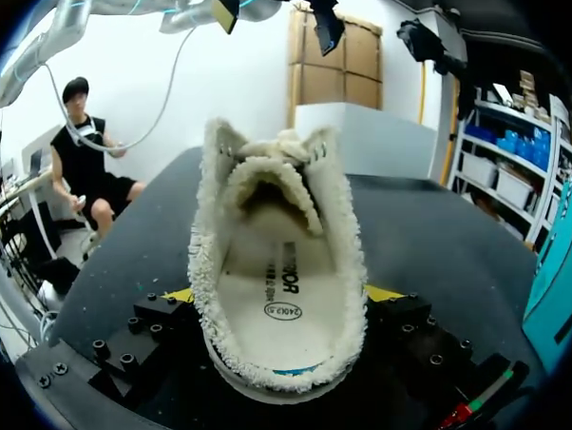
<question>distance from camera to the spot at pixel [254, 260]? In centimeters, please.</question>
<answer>That's 11.7 cm.</answer>
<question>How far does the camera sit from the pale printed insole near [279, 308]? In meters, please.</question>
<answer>Depth: 0.085 m.</answer>
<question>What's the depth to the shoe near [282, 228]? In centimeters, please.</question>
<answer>Maybe 14.3 cm.</answer>
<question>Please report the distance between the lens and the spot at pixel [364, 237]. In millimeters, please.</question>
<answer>I'd estimate 193 mm.</answer>
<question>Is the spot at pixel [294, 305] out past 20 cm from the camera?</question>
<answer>No</answer>
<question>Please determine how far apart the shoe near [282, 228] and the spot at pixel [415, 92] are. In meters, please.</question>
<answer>I'd say 2.233 m.</answer>
